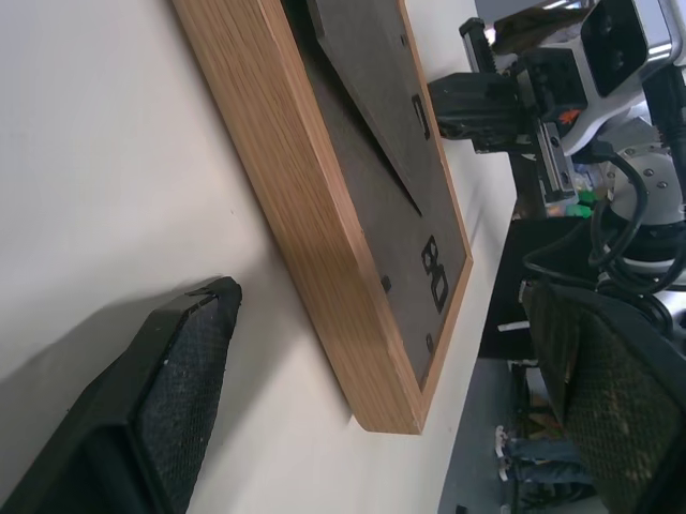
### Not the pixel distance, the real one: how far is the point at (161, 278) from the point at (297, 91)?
51 mm.

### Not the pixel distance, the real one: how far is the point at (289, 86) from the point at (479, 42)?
189 mm.

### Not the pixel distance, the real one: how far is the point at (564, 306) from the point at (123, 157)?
92 mm.

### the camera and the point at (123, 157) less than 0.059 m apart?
No.

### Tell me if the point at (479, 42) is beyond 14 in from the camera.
No.

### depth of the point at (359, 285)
109 mm.

